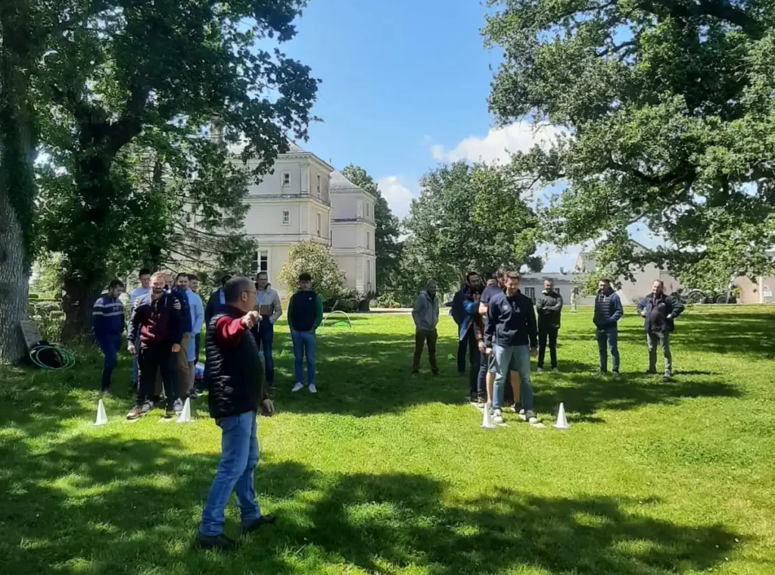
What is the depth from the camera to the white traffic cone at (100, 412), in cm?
814.1
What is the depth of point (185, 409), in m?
8.078
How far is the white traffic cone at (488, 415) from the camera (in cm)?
807.0
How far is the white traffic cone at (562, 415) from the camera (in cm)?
811.7
